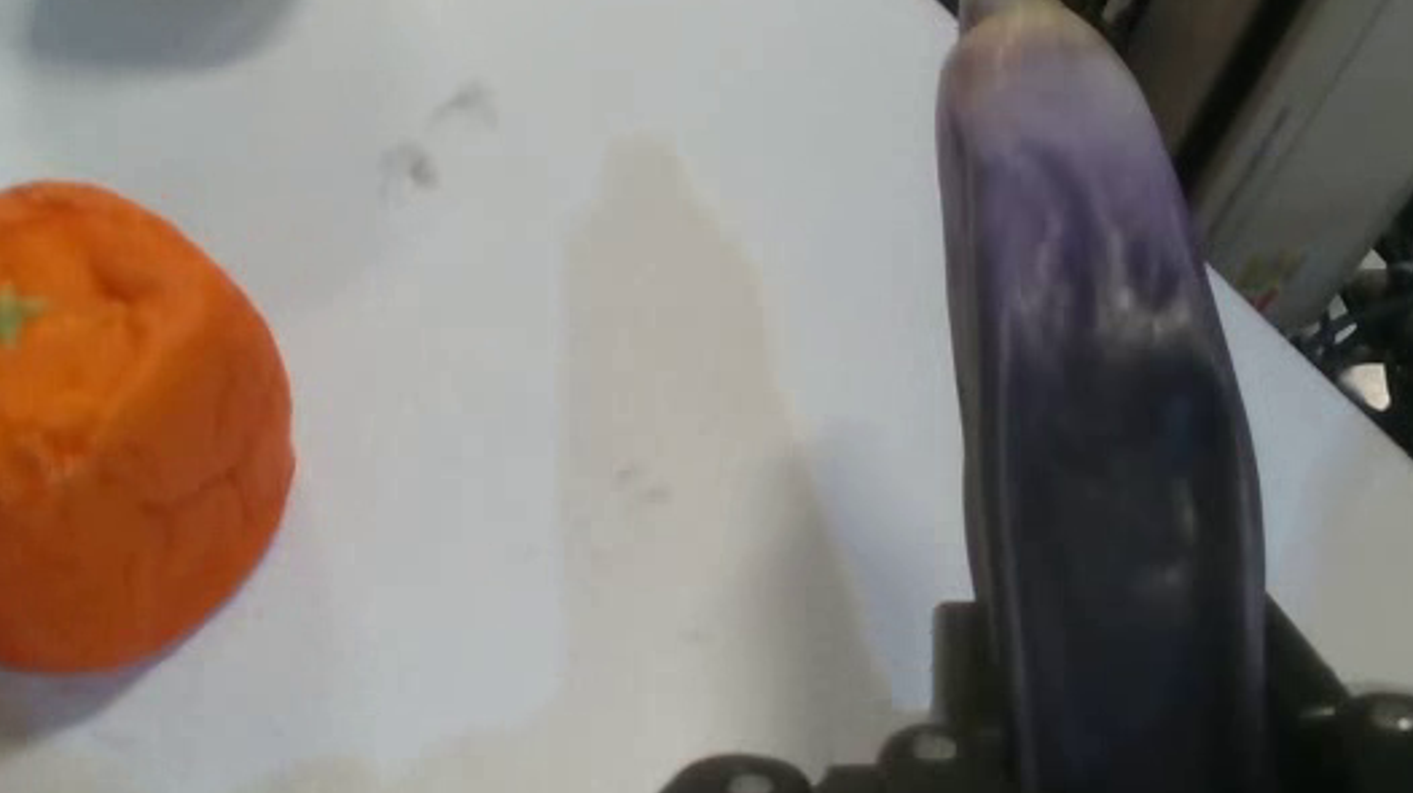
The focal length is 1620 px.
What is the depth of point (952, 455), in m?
0.29
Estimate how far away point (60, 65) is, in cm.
30.5
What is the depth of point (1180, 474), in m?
0.15
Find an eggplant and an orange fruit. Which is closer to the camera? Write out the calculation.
Eggplant: pixel (1105, 549), depth ≈ 15.4 cm
Orange fruit: pixel (98, 426), depth ≈ 21.1 cm
Compare the depths: 15.4 < 21.1
Closer: eggplant
